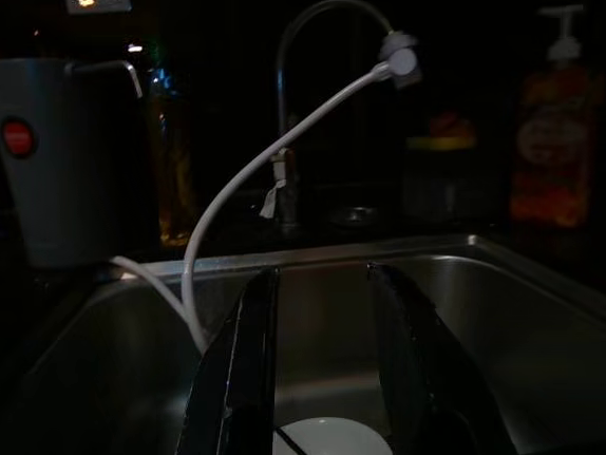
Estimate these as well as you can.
**Question:** Please tell me the depth of the white dish at x=334, y=446 as seen from the camera.
**Answer:** approx. 0.422 m

**Question:** Which object, point x=574, y=203 or point x=546, y=418, has more distance to the camera?
**Answer:** point x=574, y=203

**Question:** From where this photo was taken, how far away is point x=283, y=212?
**Answer:** approx. 0.549 m

**Question:** Is the distance from the camera to point x=587, y=335 greater than the distance to point x=315, y=118?
**Answer:** no

**Question:** What's the straight distance from point x=283, y=212 over to point x=574, y=203?
**Answer:** approx. 0.342 m

**Question:** Tell me the distance from the camera to point x=348, y=449.
**Answer:** approx. 0.417 m

